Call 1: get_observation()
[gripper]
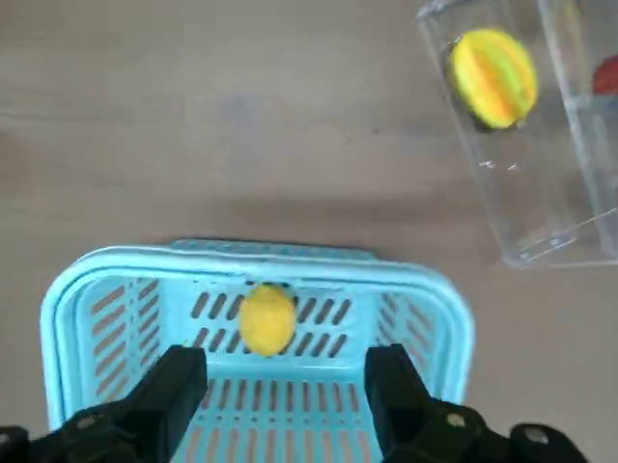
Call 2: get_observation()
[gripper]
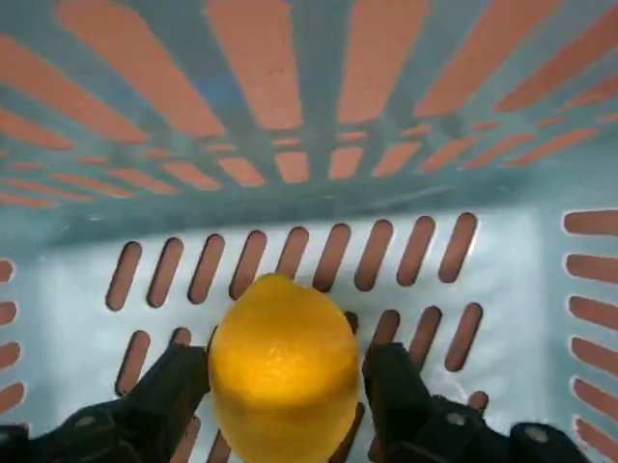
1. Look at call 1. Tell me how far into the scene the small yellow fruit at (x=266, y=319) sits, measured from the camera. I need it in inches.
Approximately 16 inches
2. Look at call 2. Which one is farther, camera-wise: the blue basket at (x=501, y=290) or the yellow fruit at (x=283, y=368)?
The blue basket
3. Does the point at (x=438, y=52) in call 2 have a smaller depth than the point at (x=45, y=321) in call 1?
Yes
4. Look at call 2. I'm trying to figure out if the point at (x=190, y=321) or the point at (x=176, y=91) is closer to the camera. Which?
The point at (x=176, y=91)
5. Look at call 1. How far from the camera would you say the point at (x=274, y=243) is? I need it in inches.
Approximately 18 inches
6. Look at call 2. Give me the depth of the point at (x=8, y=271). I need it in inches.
Approximately 7 inches
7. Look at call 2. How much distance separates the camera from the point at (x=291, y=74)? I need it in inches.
Approximately 3 inches
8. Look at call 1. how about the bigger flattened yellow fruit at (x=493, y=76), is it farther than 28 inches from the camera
No
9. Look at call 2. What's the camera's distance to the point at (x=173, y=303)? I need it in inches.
Approximately 8 inches
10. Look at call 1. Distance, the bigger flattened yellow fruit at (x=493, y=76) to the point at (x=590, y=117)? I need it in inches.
Approximately 4 inches
